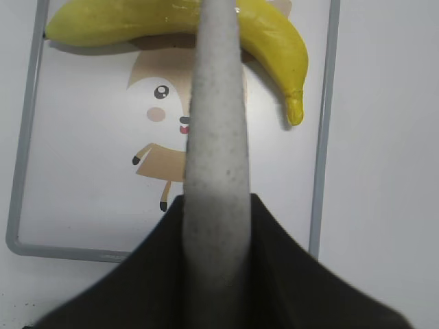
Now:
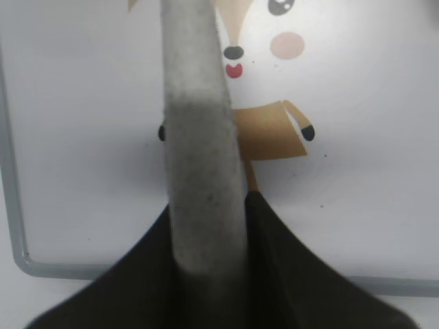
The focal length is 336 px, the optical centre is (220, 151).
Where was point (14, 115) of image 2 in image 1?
[36, 137]
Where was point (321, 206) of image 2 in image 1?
hidden
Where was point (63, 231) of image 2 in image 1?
[50, 220]
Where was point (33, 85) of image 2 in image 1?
[56, 120]
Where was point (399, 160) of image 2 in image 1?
[267, 189]
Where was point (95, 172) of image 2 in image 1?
[84, 180]
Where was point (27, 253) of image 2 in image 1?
[17, 236]
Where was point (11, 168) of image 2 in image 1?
[22, 172]
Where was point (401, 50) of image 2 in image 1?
[269, 132]
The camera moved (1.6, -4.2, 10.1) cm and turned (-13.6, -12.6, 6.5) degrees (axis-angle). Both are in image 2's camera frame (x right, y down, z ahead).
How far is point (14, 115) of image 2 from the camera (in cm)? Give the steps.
In image 1: (36, 137)
Lens distortion: small
With the camera's turn undone = (36, 137) rotated by (13.6, 12.6, -6.5) degrees = (114, 76)
Disparity in x = 114 - 14 = 100 px
Pixels from centre = 114 - 220 = -106 px
Depth = (focal length * move right - pixels from centre * move ahead) / disparity = (336 * 1.6 - (-106) * 10.1) / 100 = (537.6 - (-1070.6)) / 100 = 1608.2 / 100 = 16.1 cm
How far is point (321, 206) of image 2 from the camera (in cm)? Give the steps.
In image 1: hidden, so can't triangulate
Estimated depth: about 15.0 cm
